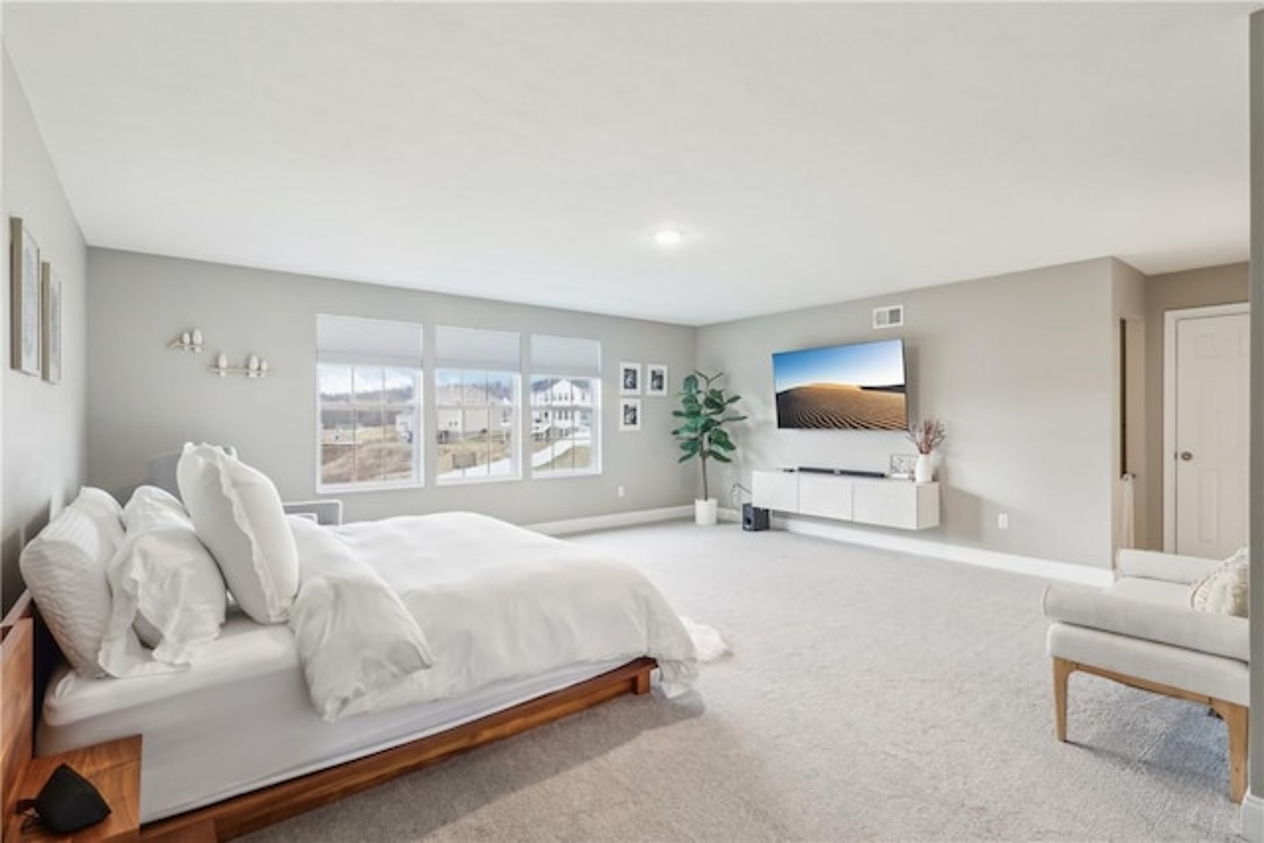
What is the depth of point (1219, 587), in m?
2.239
